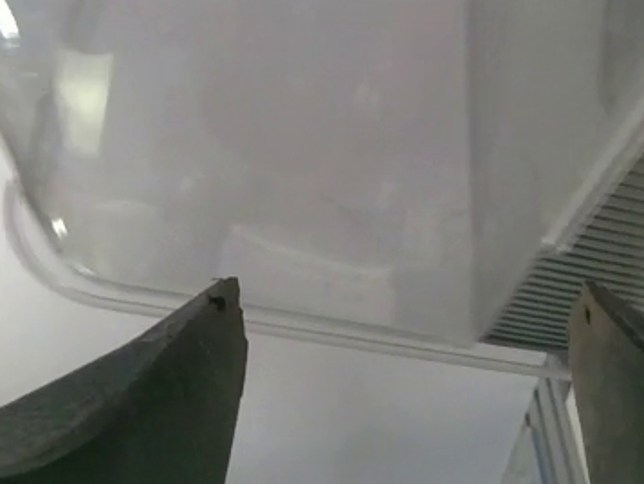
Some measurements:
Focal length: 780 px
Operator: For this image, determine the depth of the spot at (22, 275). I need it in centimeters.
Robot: 68.3 centimeters
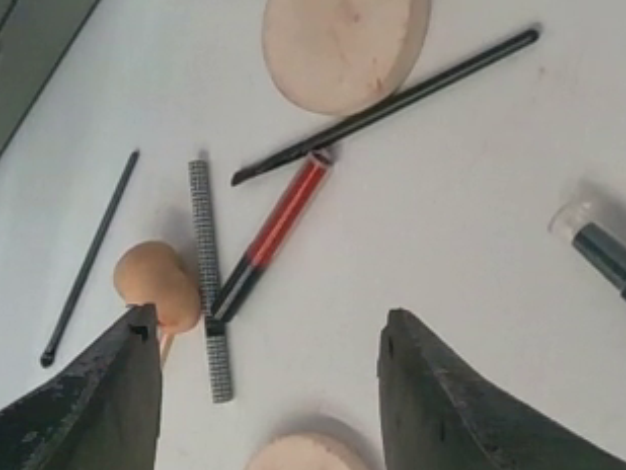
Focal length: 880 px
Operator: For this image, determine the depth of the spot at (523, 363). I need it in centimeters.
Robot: 35.2 centimeters
